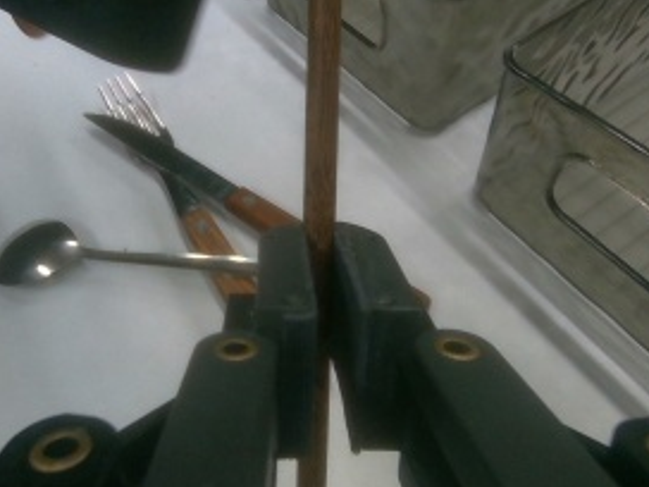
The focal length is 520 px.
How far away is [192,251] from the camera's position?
23.3 cm

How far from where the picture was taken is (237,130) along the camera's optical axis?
269 millimetres

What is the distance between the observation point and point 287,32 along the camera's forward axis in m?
0.30

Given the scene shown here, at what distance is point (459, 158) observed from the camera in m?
0.25

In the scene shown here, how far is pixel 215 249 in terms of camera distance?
0.719ft

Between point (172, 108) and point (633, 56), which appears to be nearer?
point (633, 56)

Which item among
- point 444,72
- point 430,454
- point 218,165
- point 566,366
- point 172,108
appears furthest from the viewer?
point 172,108

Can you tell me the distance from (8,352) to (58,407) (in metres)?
0.04

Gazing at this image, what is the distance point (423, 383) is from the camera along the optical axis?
6.6 centimetres

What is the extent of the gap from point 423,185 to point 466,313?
0.06 metres

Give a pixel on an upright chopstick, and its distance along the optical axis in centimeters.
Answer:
(320, 87), 7.9 centimeters

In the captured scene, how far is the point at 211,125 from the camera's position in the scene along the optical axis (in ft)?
0.89

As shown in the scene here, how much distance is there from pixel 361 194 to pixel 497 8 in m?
0.09

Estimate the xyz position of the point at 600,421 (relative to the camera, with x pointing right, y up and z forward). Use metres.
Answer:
(0.094, -0.061, 0.190)

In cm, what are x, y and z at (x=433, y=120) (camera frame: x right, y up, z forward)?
(5.1, 5.8, 25.1)

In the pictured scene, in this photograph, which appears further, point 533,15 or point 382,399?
point 533,15

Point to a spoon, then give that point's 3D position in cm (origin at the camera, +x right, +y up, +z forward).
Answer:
[44, 254], at (-13.0, -0.5, 22.8)

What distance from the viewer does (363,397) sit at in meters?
0.07

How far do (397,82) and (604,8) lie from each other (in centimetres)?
8.6
